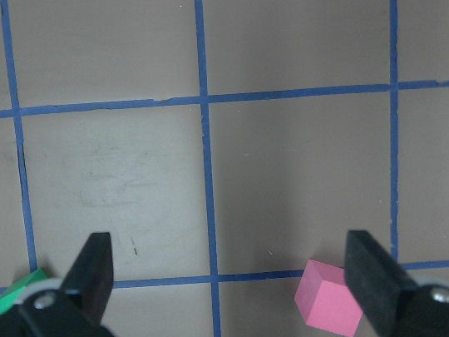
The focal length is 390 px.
fingertip-to-pink cube lateral offset (centimetres): right: 13.2
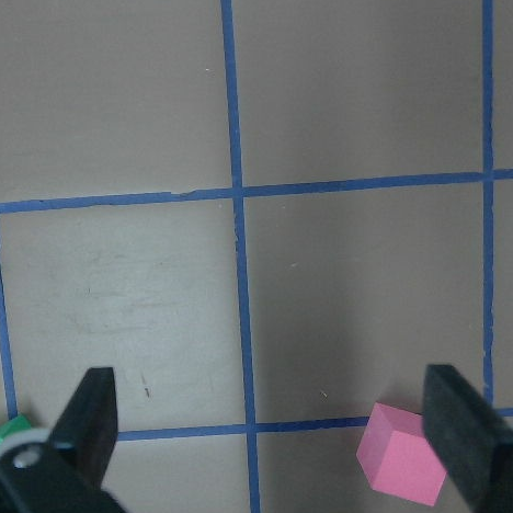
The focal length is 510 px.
fingertip-to-pink cube lateral offset (centimetres): right: 13.4
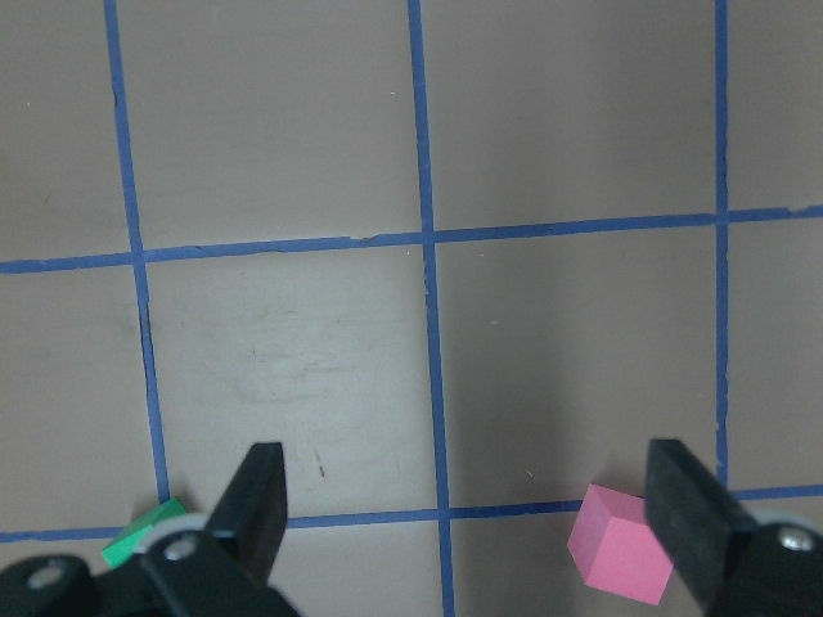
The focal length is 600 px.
fingertip-to-pink cube lateral offset (centimetres): right: 13.4
